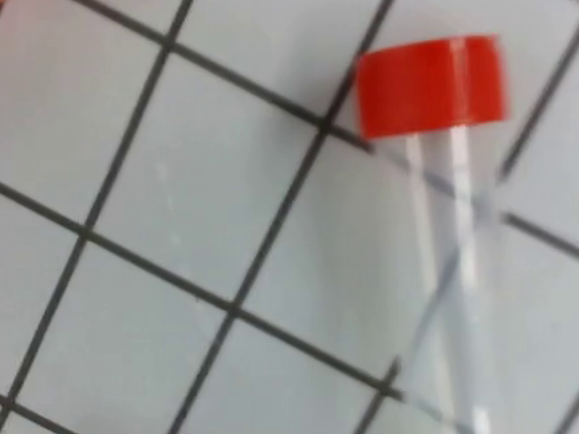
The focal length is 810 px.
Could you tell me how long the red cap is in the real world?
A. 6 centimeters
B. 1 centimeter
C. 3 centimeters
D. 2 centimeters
C.
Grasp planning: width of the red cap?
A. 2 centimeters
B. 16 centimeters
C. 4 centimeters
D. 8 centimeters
A.
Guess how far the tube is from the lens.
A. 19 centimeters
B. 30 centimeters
A.
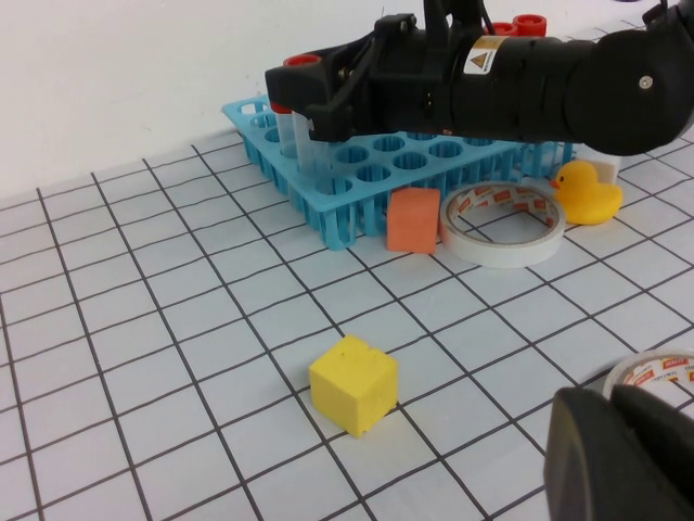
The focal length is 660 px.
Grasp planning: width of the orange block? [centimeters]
4 centimeters
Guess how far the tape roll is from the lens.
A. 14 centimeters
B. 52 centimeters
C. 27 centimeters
B.
